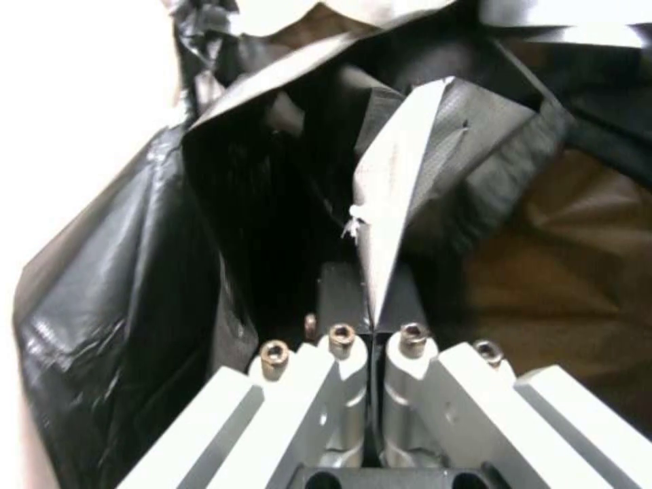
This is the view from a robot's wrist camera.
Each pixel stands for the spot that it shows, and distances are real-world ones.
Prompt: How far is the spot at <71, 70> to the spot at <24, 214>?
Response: I'd say 0.07 meters.

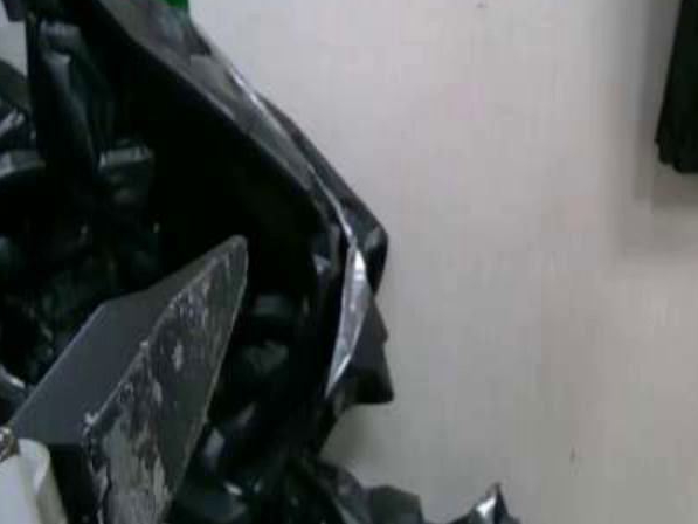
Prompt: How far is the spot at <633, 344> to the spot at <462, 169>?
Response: I'd say 0.20 meters.

